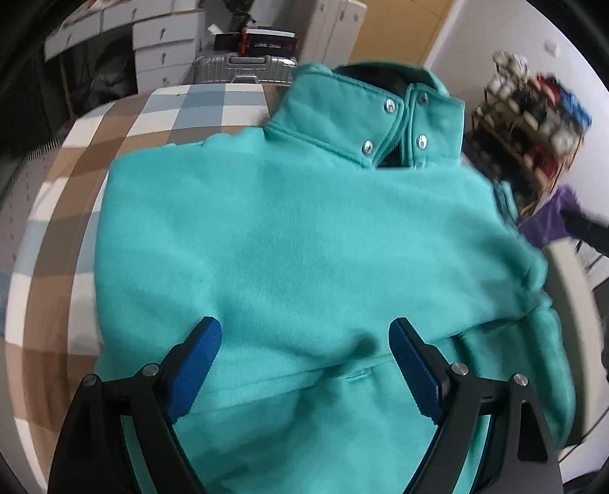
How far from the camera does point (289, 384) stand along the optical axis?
0.355ft

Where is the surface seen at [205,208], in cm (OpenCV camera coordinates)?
(-6.1, -2.4, 13.9)

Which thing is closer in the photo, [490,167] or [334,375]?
[334,375]

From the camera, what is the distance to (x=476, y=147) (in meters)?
1.12

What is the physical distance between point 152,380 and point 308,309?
0.08 m

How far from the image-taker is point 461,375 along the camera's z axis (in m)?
0.06

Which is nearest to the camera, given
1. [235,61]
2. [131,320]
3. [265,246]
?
[131,320]

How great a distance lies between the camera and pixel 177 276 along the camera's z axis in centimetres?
11.3

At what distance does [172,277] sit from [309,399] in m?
0.10

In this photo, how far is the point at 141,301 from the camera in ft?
0.33

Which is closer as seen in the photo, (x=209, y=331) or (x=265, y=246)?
(x=209, y=331)

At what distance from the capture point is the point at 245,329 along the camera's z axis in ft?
0.37

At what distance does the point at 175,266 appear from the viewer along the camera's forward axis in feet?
0.38

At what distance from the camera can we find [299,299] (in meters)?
0.12

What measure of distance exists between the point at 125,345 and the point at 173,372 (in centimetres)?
4.9

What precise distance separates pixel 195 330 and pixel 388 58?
2.25 meters

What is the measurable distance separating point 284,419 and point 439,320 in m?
0.11

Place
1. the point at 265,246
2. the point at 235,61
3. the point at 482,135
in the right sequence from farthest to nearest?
the point at 482,135
the point at 235,61
the point at 265,246

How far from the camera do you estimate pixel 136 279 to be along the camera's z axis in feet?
0.35

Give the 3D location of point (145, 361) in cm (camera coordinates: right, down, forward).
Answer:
(-7.8, 5.4, 8.9)

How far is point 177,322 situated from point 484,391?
136mm

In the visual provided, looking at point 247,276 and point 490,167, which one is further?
point 490,167

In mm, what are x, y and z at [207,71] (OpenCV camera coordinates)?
(-418, -769, 777)
